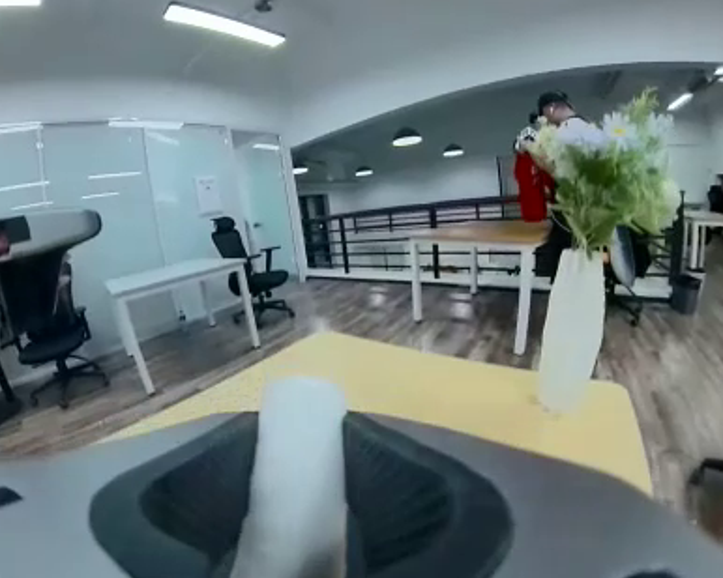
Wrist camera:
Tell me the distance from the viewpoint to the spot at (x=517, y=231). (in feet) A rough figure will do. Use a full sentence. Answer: The spot at (x=517, y=231) appears at a camera distance of 6 ft.
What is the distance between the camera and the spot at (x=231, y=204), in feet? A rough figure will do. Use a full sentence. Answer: The photo places the spot at (x=231, y=204) at a depth of 10 ft.
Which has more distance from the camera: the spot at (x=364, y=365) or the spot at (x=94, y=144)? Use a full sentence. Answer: From the camera's viewpoint, the farther of the spot at (x=94, y=144) and the spot at (x=364, y=365) is the spot at (x=94, y=144).
